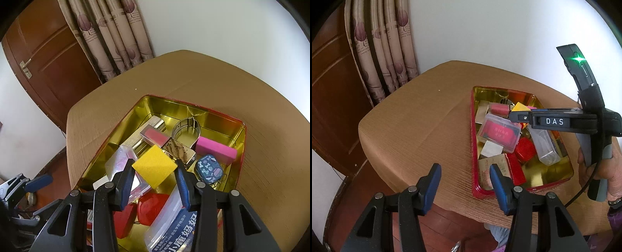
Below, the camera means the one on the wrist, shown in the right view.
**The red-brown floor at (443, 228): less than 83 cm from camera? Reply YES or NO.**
YES.

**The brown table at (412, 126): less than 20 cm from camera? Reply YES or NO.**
NO.

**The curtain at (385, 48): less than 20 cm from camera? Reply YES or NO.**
NO.

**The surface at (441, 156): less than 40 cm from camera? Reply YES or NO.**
YES.

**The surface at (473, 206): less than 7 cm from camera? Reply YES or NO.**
NO.

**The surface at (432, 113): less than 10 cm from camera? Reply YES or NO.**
NO.

